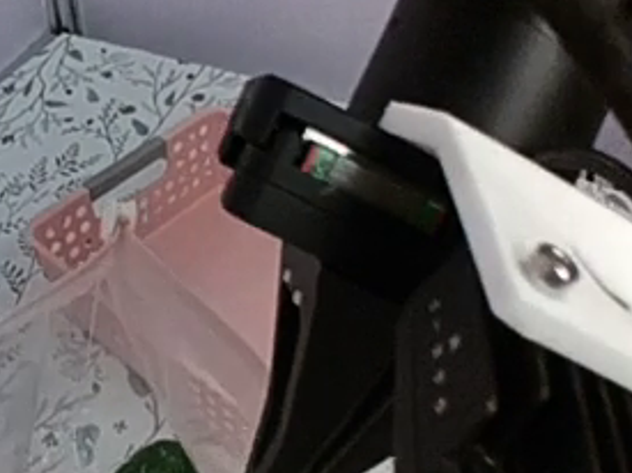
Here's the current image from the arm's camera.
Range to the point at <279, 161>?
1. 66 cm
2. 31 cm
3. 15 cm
3

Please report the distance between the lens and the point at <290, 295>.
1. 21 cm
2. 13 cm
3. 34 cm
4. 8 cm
1

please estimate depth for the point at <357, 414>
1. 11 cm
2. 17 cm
2

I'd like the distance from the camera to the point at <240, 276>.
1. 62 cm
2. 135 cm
1

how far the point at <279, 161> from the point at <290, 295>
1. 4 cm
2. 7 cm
2

